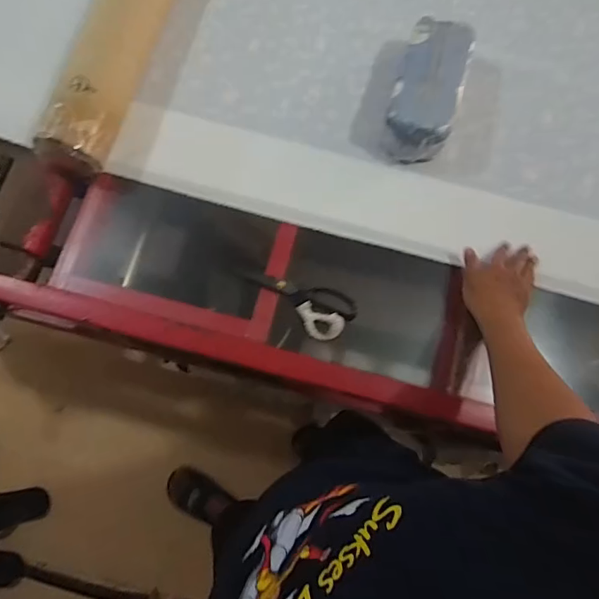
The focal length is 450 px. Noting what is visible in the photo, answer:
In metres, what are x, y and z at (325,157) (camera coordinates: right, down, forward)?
(0.046, -0.252, 0.799)

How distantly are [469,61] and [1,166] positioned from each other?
88.9 centimetres

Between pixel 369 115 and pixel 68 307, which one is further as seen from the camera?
pixel 369 115

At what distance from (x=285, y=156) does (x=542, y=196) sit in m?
0.442

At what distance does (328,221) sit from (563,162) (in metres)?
0.418

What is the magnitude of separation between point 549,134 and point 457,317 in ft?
1.185

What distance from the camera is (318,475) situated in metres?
0.553

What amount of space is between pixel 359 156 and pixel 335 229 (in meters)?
0.153

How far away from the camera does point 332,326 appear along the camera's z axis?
0.702 metres

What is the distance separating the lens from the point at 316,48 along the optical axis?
2.721ft

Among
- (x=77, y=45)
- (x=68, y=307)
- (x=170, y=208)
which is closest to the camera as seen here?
(x=68, y=307)

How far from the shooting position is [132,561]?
147.2 centimetres

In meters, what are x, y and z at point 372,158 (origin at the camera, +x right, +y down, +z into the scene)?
(0.129, -0.249, 0.795)

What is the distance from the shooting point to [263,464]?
1.515m

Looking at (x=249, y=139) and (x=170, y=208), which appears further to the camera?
(x=170, y=208)

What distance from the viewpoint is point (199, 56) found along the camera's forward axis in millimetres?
826

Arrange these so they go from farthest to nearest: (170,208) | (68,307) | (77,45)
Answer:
(170,208) > (77,45) > (68,307)

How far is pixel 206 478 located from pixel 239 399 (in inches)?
10.66

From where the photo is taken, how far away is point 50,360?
1601mm

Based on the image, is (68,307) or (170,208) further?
(170,208)

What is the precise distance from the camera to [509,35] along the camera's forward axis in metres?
0.847

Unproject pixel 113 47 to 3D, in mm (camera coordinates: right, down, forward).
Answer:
(-330, -446, 798)

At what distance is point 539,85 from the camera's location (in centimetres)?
79.8
